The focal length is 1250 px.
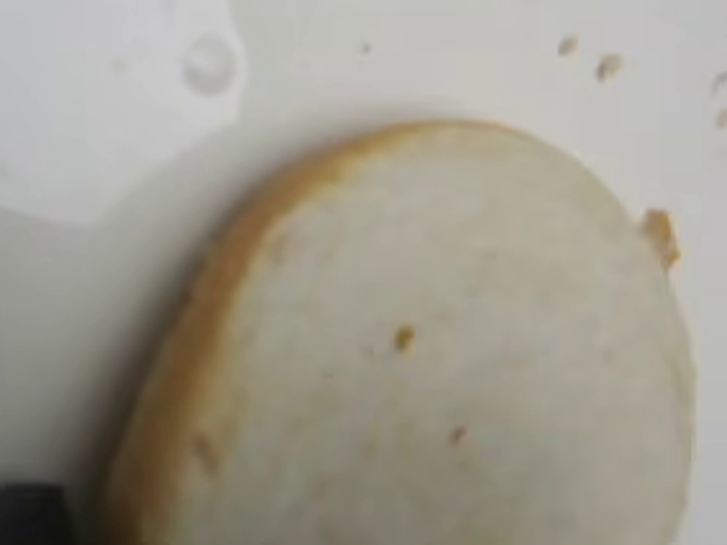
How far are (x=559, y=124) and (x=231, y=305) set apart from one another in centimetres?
6.0

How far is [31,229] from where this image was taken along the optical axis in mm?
124

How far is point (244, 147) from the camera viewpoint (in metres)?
0.136

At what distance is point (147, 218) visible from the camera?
0.131m

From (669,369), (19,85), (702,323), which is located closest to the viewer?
(19,85)

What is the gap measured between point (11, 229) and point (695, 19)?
0.103m

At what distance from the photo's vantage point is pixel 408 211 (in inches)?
5.35

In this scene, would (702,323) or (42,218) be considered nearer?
(42,218)

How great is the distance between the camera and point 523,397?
0.491 feet

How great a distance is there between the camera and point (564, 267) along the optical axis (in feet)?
0.498

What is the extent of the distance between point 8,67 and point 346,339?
0.136 ft

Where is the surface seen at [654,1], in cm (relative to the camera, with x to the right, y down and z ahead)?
(4.0, -3.8, 17.2)

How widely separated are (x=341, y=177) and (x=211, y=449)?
3.1 cm

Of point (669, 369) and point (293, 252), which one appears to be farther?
point (669, 369)

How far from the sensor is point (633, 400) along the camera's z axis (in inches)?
6.46

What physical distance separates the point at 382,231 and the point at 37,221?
34mm

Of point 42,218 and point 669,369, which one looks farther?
point 669,369

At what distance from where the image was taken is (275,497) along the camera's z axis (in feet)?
0.421

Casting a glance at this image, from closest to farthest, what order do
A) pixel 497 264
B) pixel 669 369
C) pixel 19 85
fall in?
pixel 19 85
pixel 497 264
pixel 669 369

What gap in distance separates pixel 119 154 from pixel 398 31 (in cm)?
3.7

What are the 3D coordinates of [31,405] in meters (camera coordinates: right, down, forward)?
(-0.032, 0.013, 0.127)

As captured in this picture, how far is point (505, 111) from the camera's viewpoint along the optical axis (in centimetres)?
15.8

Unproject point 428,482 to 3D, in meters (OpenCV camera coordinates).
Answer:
(0.007, 0.024, 0.141)
